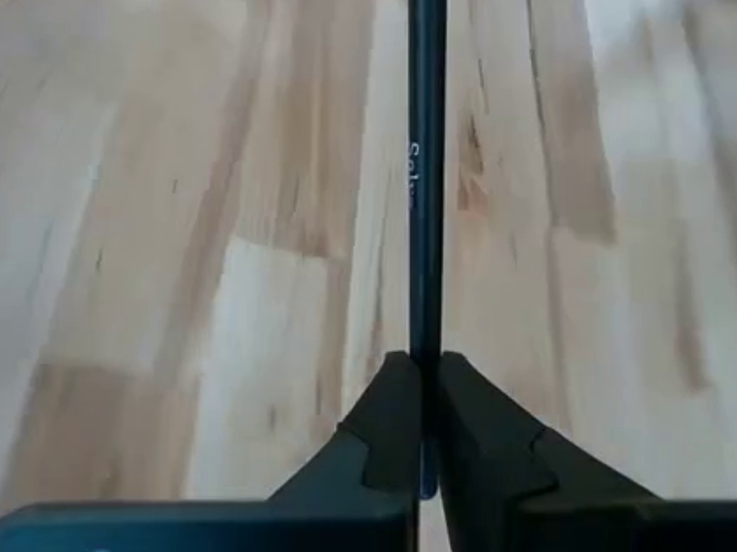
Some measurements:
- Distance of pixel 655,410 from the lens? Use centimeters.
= 23.8
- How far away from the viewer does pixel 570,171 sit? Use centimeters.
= 27.3
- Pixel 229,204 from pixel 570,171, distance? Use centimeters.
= 16.6
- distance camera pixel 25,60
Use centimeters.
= 18.6
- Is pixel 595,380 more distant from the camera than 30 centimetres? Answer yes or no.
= no
